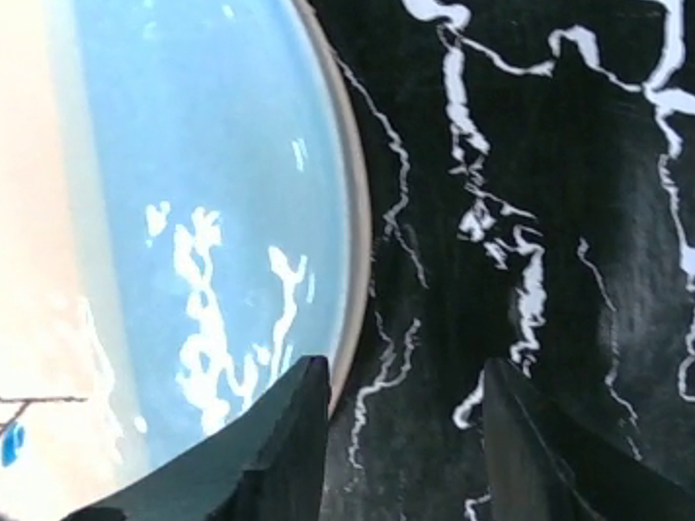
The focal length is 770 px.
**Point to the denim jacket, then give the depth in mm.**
Denim jacket not found

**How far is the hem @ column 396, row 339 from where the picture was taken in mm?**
No hem in view

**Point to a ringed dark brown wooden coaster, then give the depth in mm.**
Not in this picture

**Judging from the image, how far is the plate @ column 75, row 155 from the spot at column 120, row 348 in mm?**
48 mm

